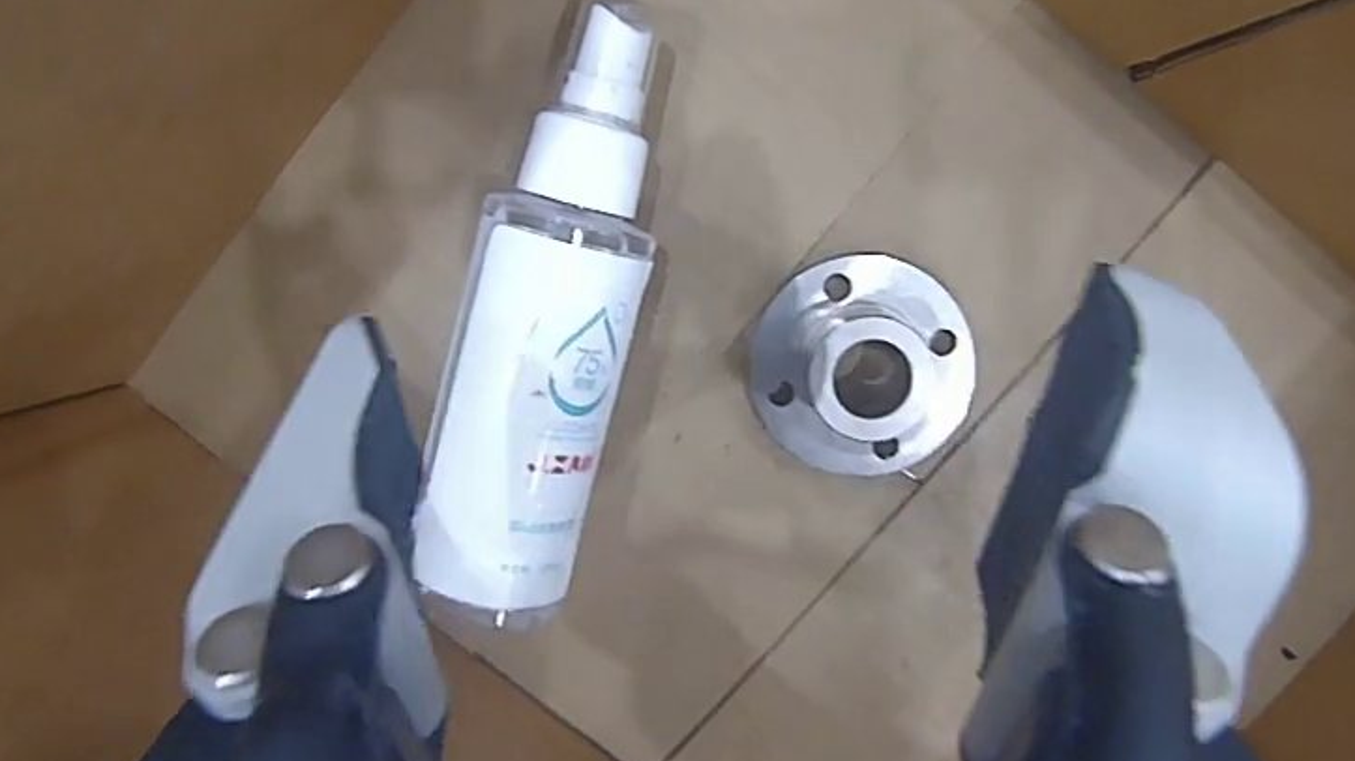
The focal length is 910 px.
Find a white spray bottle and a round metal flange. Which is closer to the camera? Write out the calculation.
White spray bottle: at (559, 268), depth ~ 18.2 cm
Round metal flange: at (859, 372), depth ~ 22.0 cm
Depths: 18.2 < 22.0
Closer to the camera: white spray bottle
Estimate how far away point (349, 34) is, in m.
0.20
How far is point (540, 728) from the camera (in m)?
0.23
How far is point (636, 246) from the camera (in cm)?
19.2
